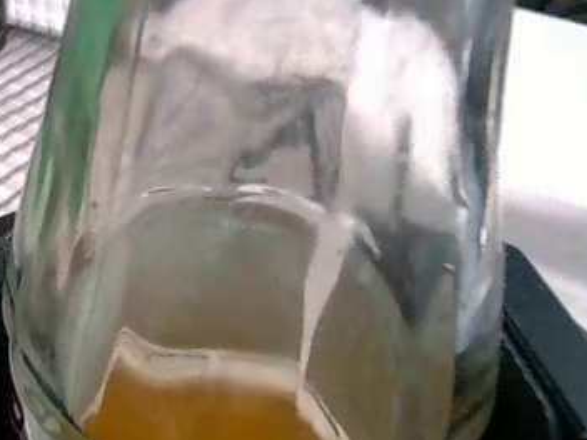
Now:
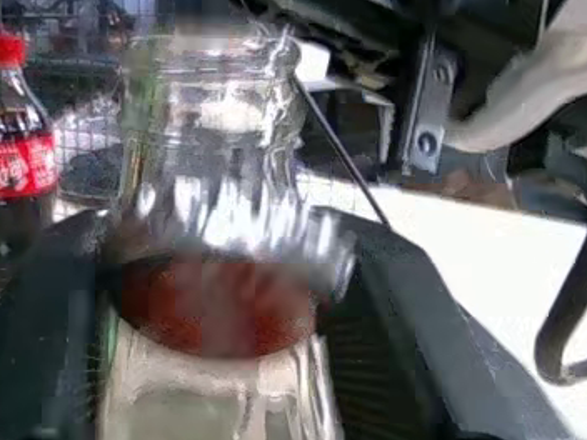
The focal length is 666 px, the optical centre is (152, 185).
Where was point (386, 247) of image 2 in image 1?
on the gripper
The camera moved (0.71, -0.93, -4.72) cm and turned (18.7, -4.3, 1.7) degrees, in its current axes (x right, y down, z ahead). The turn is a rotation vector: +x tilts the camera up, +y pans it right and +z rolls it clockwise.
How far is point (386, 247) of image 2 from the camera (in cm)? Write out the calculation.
Match in image 1: it moves with the camera, so can't triangulate
Estimated depth ≈ 8.3 cm
